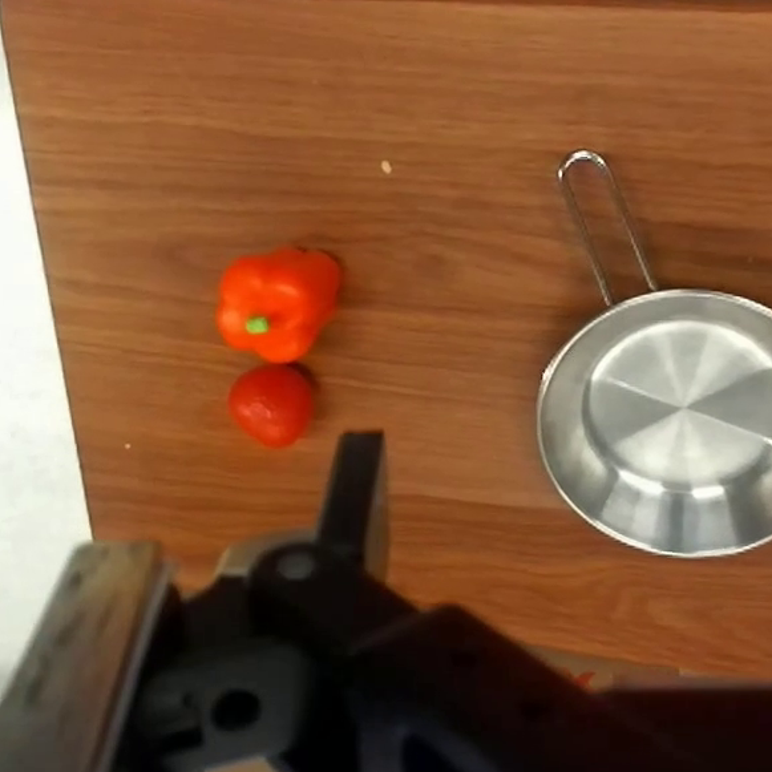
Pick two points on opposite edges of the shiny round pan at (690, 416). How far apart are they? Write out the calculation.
True size ≈ 12.1 cm
Edges: (556, 487), (725, 294)
Size in the image = √((725 - 556)² + (487 - 294)²) = 257 px
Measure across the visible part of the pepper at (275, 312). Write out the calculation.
True size ≈ 5.0 cm
Edges: (269, 360), (285, 247)
Size in the image = √((285 - 269)² + (360 - 247)²) = 114 px
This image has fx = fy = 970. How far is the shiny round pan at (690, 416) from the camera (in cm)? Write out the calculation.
Distance from the camera = focal length × true size / size in the image = 970 × 12.1 / 257 = 45.7 cm
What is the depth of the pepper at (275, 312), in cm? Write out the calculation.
Distance from the camera = focal length × true size / size in the image = 970 × 5.0 / 114 = 42.5 cm
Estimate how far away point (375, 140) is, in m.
0.441
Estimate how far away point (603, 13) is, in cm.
39.7
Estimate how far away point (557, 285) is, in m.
0.451
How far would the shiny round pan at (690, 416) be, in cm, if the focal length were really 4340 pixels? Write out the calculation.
Distance from the camera = focal length × true size / size in the image = 4340 × 12.1 / 257 = 204.3 cm
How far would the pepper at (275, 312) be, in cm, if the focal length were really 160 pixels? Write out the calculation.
Distance from the camera = focal length × true size / size in the image = 160 × 5.0 / 114 = 7.0 cm
